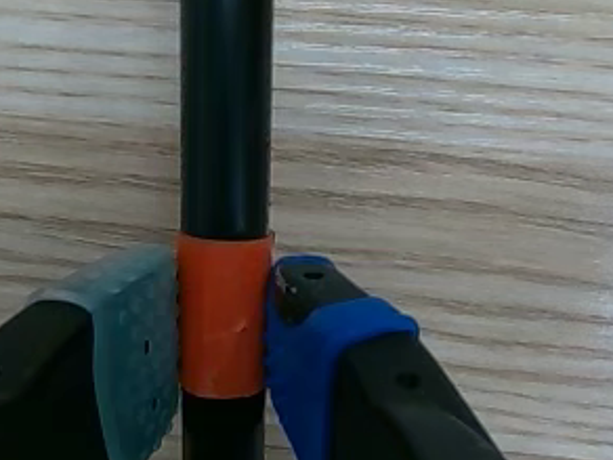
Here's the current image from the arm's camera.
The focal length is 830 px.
The black rod at pixel (227, 13) sits 10 centimeters from the camera.
The z-distance from the camera to the point at (26, 353) is 8 centimeters.
Relative to the camera, the point at (462, 450) sits at a depth of 7 centimeters.
The segment joining the point at (605, 112) and the black rod at pixel (227, 13) has a length of 6 centimeters.
